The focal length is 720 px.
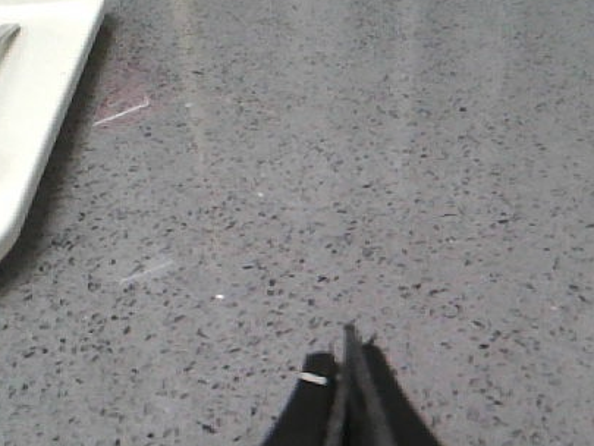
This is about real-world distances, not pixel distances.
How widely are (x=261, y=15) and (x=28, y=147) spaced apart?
0.17m

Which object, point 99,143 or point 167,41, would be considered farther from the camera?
point 167,41

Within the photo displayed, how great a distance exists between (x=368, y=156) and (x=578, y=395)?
0.410 feet

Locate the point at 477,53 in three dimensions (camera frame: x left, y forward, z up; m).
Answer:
(-0.088, 0.347, 0.083)

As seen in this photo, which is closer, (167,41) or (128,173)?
(128,173)

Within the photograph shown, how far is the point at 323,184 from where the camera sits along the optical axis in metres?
0.26

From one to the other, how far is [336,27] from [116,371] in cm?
25.0

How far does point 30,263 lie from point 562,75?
0.781 ft

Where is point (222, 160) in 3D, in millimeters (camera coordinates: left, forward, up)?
(28, 274, 24)

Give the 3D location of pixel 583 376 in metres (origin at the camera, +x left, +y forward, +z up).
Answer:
(-0.072, 0.180, -0.038)

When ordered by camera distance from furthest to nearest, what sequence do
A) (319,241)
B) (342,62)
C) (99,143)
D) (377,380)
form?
1. (342,62)
2. (99,143)
3. (319,241)
4. (377,380)

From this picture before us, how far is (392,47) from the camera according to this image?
1.175 feet

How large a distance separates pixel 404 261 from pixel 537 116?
11.3 cm

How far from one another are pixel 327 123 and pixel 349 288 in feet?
0.33

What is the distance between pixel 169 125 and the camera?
0.30 m

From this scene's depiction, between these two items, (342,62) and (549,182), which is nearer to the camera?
(549,182)

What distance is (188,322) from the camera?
20.3 cm

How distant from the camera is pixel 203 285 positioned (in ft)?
0.71

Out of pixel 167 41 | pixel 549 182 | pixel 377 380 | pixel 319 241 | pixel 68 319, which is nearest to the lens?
pixel 377 380

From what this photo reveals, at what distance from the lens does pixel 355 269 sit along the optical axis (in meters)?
0.22

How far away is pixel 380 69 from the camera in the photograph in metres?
0.34

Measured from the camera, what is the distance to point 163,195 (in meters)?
0.26

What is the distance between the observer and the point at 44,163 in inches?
10.23
